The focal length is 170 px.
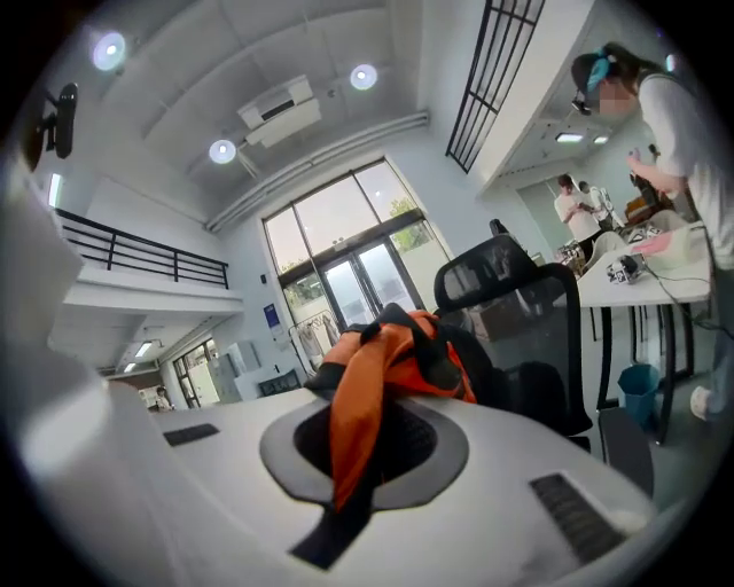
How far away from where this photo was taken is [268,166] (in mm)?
3711

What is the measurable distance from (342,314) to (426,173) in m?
3.643

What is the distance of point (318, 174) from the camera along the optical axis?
3698mm

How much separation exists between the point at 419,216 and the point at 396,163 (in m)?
1.403

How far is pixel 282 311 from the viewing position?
3.496 m

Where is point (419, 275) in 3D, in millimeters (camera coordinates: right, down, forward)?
(1053, -296, 3498)

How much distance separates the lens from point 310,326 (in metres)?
3.377

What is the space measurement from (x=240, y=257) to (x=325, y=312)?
8.932 ft

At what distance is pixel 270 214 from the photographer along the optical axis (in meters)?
4.129

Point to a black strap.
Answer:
(333, 535)

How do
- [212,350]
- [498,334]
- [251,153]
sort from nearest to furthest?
[498,334] → [251,153] → [212,350]

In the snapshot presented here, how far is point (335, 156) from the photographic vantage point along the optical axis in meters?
3.529

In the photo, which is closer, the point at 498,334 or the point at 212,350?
the point at 498,334

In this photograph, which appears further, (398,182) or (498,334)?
(398,182)

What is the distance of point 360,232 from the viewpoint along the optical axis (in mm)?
3675

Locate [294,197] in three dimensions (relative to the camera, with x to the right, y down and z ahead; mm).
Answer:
(-1927, -2402, 4001)

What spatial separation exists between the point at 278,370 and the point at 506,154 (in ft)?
19.269

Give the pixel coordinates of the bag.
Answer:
(395, 351)

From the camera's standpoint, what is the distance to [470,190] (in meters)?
3.145
